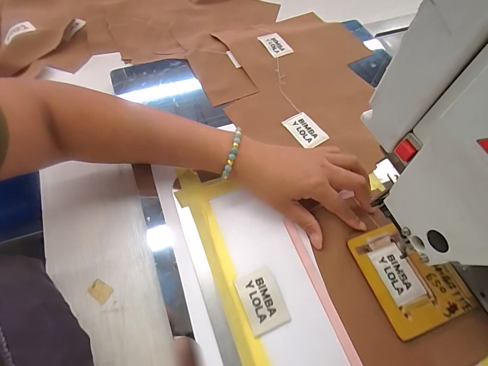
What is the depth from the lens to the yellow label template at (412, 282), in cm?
30.4
